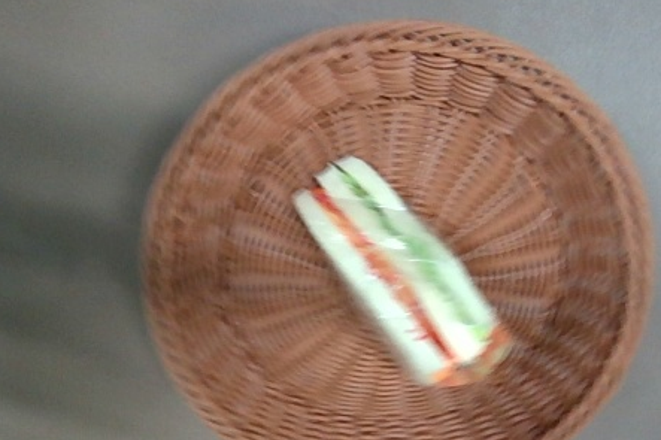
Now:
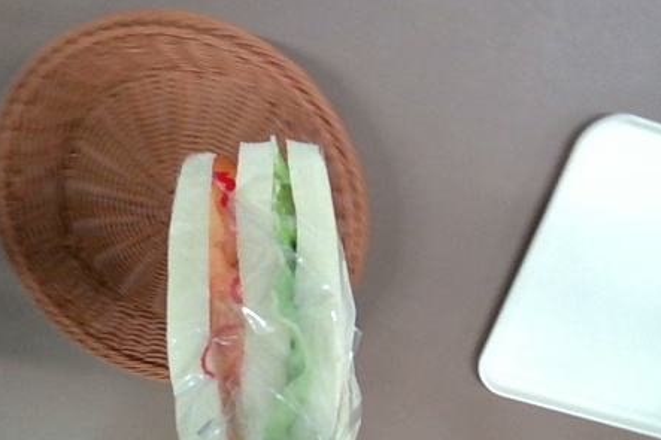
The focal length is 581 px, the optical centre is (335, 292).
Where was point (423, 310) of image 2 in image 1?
[647, 432]
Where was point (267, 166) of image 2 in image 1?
moved
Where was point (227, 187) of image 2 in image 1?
moved
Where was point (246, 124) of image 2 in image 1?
[491, 181]
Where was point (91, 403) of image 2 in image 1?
out of view
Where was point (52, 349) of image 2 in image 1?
[160, 427]
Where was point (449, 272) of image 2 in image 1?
out of view
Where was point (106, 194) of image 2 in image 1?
[284, 247]
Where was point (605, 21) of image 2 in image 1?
out of view
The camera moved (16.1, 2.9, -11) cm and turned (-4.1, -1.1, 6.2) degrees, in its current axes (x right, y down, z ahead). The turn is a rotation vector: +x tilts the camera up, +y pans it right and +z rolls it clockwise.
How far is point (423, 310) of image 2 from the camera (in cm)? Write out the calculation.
Same point in image 1: (647, 432)
Lens distortion: small
Corrected for the turn = (647, 432) rotated by (4.1, 1.1, -6.2) degrees = (669, 355)
Parallax in x = 669 - 423 = 246 px
Pixels from centre = 669 - 335 = 334 px
Depth = (focal length × move right - pixels from centre × move ahead) / parallax = (581 × 16.1 - 334 × (-11)) / 246 = (9354.1 - (-3674)) / 246 = 13028.1 / 246 = 53.0 cm
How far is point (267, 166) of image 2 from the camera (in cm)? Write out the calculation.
Same point in image 1: it moved, so can't triangulate
Estimated depth ≈ 14.6 cm
